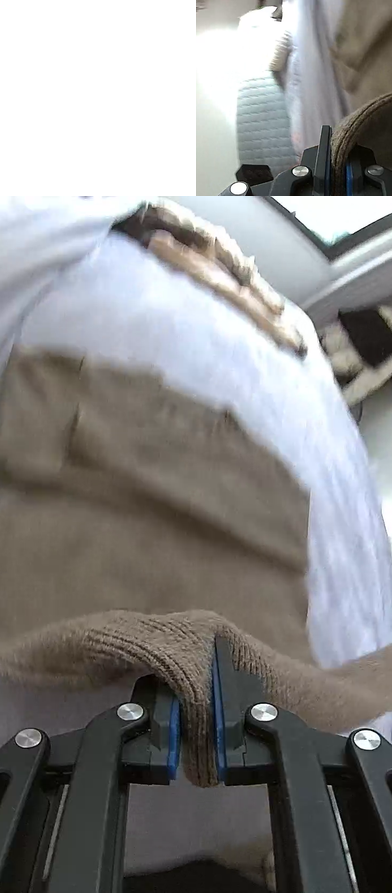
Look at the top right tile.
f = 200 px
Q: Range to pixel x=230, y=45? (in centimetres) Format: JSON
A: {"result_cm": 201.3}
Q: Does the gap between the lens and pixel x=329, y=99 exceed 85 centimetres? Format: JSON
A: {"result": false}
Q: what depth is pixel x=215, y=79 at
(in centimetres) Format: JSON
A: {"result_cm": 189.9}
Q: Estimate the camera's range to pixel x=371, y=30. (in centimetres) Format: JSON
A: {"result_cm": 34.8}
